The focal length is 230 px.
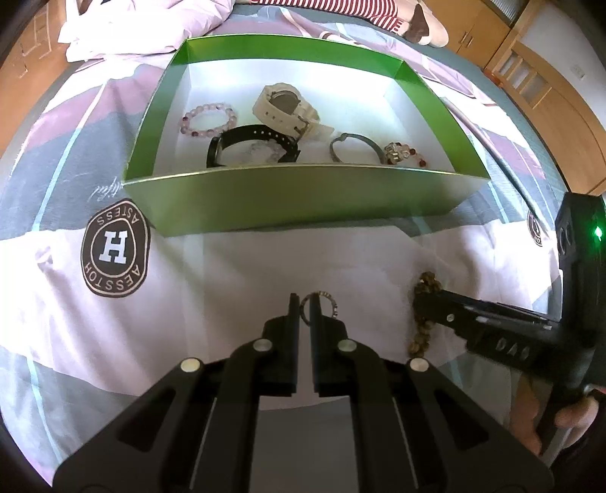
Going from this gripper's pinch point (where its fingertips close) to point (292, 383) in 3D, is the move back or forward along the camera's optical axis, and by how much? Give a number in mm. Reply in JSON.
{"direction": "back", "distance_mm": 65}

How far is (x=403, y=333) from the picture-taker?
162 mm

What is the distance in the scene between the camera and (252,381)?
6.1 cm

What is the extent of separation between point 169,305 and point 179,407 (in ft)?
0.352

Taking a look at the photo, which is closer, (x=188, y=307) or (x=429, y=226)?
(x=188, y=307)

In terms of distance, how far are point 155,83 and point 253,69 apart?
0.145 metres

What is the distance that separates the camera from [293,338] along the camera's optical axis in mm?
86

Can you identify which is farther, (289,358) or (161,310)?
(161,310)

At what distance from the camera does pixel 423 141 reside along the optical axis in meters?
0.234

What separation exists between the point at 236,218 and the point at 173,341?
0.096 metres

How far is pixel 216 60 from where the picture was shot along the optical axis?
0.631 ft

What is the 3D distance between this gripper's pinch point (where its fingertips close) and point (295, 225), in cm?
6.7

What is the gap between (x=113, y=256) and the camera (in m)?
0.137

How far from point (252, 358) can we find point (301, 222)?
12.0 centimetres

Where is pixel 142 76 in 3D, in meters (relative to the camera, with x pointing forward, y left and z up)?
(0.221, 0.242, 0.249)

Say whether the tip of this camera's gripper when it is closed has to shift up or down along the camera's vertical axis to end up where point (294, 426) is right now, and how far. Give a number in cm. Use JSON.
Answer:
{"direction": "down", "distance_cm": 9.1}

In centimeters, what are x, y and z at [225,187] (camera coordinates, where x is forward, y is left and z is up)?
(11.6, 4.1, 2.8)

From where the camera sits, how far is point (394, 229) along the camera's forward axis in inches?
7.52

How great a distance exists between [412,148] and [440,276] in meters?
0.158

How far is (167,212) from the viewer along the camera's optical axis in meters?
0.124

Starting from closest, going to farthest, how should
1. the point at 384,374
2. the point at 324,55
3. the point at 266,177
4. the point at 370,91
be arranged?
the point at 384,374 → the point at 266,177 → the point at 324,55 → the point at 370,91

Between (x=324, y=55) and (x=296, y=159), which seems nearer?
(x=296, y=159)

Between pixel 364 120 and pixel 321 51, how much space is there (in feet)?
0.339

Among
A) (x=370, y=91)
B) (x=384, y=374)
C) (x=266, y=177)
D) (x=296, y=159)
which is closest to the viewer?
(x=384, y=374)

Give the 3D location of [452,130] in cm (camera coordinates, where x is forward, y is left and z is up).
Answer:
(18.7, -15.7, 11.6)

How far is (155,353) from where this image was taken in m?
0.122

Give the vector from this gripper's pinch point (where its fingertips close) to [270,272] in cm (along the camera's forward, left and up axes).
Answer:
(3.1, 2.2, 1.3)
